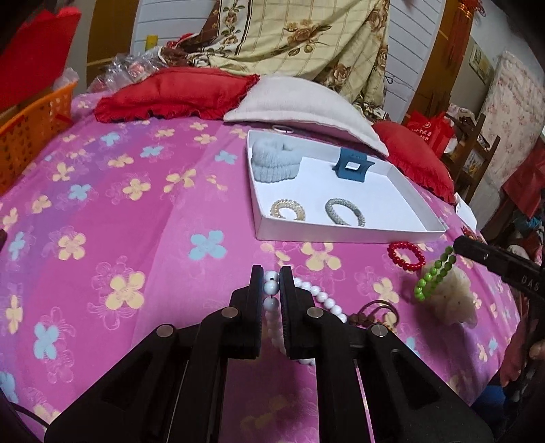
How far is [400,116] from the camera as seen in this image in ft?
3.693

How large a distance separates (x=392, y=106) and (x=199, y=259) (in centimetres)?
150.0

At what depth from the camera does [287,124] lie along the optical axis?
452mm

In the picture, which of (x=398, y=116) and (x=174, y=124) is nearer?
(x=174, y=124)

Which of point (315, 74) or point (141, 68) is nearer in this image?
point (141, 68)

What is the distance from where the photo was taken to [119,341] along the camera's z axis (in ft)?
0.357

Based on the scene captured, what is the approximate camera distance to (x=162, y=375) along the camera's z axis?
0.141ft

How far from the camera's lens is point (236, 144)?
34.9cm

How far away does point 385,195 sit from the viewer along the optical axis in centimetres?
36.3

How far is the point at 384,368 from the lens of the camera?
0.044m

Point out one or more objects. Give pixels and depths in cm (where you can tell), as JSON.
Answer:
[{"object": "pink floral bedspread", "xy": [136, 218], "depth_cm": 19.2}, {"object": "white round-bead bracelet", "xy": [320, 298]}]

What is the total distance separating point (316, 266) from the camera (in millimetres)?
208

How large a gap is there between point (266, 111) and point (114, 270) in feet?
1.353

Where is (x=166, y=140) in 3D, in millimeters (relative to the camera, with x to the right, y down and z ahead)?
(-179, -144, 314)

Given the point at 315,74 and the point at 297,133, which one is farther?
the point at 315,74

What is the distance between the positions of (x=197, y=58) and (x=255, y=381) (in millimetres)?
1001

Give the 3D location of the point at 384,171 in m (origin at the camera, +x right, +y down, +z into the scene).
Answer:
(0.267, -0.120, 0.427)

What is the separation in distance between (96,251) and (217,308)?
0.133m
